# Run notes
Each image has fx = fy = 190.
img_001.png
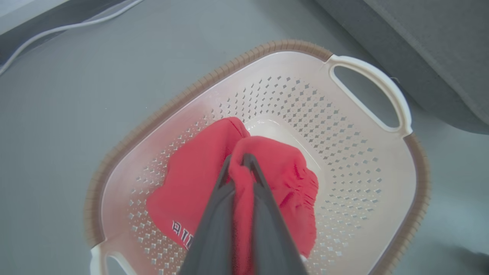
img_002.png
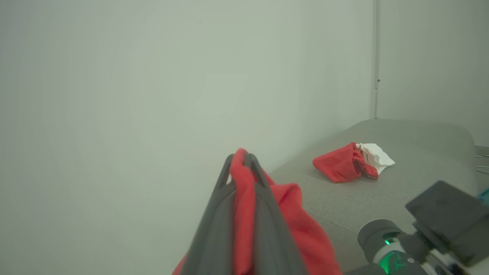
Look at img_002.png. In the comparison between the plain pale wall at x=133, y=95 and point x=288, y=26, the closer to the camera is the plain pale wall at x=133, y=95.
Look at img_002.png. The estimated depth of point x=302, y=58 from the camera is 865 millimetres.
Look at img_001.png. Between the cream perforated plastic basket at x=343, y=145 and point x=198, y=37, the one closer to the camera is the cream perforated plastic basket at x=343, y=145.
